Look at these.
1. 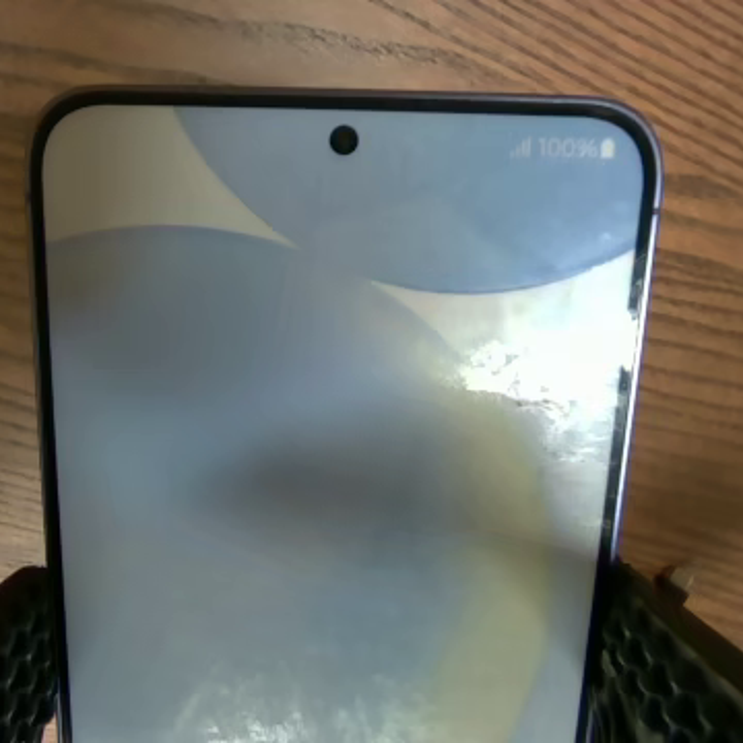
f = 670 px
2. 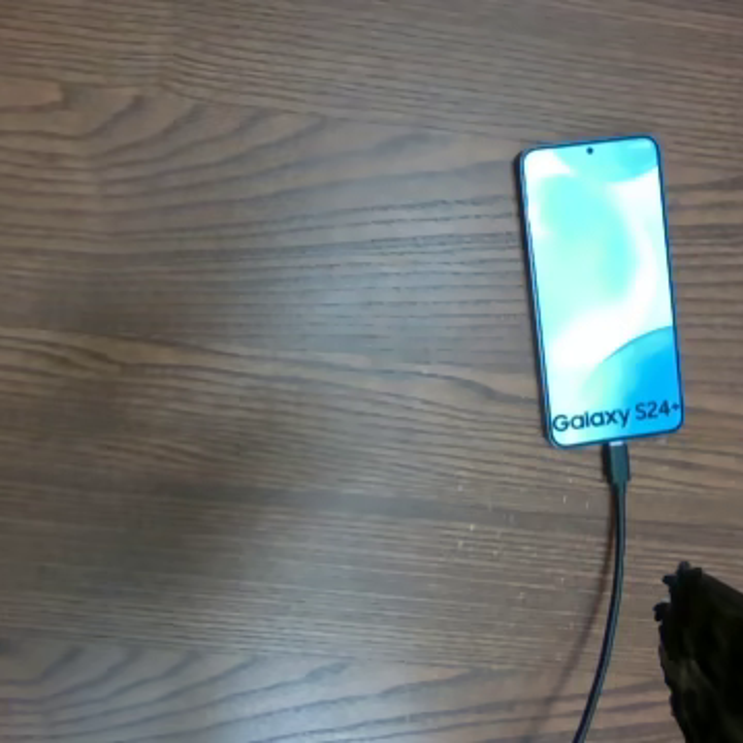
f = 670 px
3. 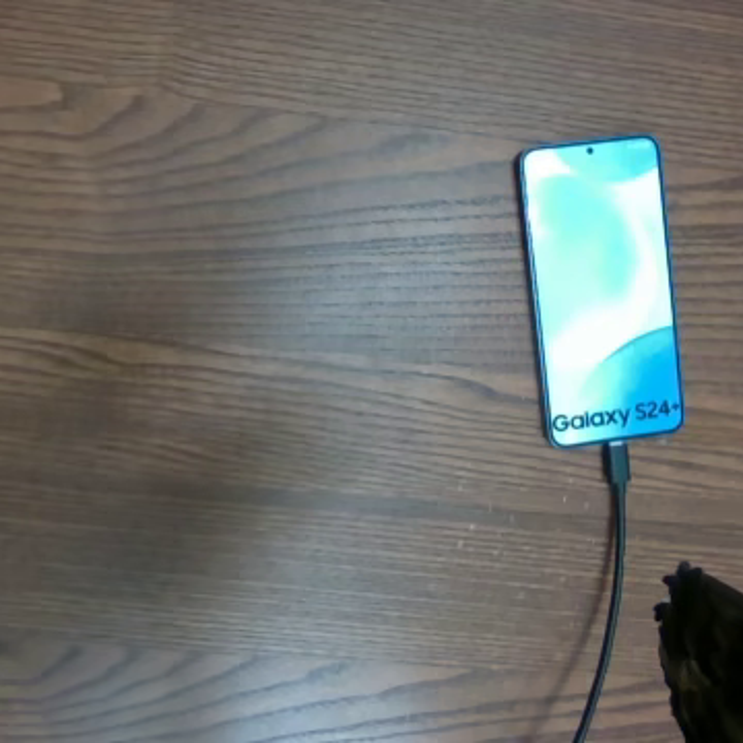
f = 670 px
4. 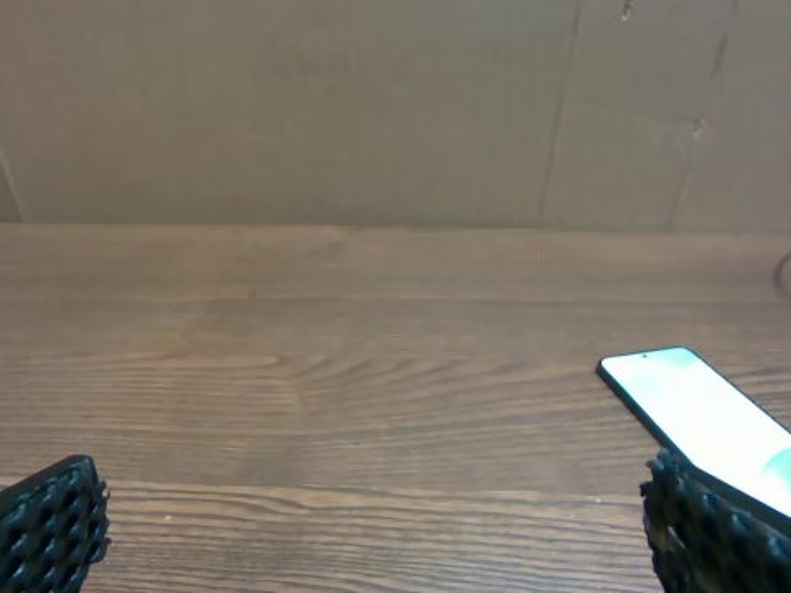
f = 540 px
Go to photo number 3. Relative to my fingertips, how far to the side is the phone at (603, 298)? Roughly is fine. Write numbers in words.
Right one hundred fifty-five millimetres.
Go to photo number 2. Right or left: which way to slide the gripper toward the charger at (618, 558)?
Right.
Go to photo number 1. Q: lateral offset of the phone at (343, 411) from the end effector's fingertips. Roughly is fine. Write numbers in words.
Right six millimetres.
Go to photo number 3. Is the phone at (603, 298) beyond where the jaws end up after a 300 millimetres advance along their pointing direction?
No.
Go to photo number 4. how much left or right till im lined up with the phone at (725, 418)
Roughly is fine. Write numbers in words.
Right two hundred twenty-six millimetres.
